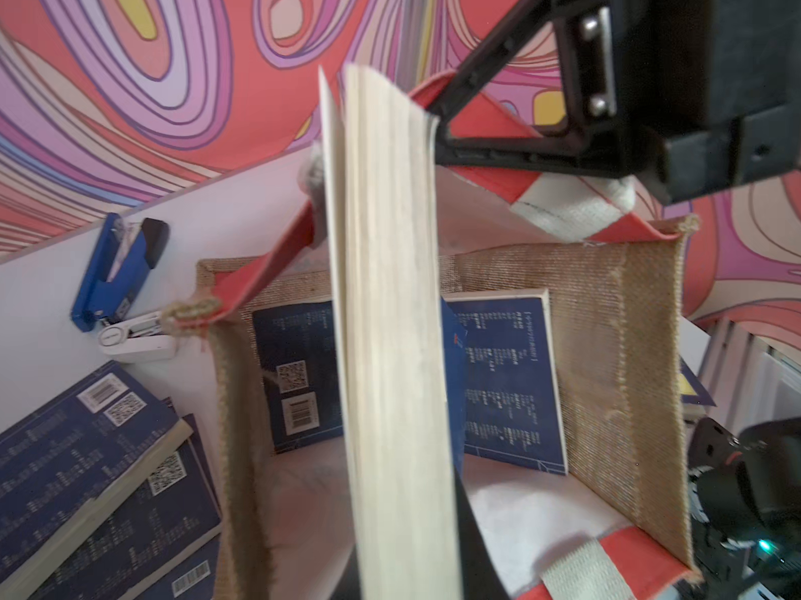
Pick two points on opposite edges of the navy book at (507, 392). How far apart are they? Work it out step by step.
True span: about 12.9 cm
Opposite edges: (496, 291), (515, 464)
Span in pixels = sqrt((515 - 496)^2 + (464 - 291)^2) = 174 px
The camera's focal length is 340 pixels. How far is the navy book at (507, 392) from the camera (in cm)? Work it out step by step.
Depth = focal length * true span / span in pixels = 340 * 12.9 / 174 = 25.2 cm
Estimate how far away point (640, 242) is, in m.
0.180
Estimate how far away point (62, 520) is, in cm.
25.4
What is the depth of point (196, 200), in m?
0.515
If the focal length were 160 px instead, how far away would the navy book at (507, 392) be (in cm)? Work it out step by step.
Depth = focal length * true span / span in pixels = 160 * 12.9 / 174 = 11.9 cm
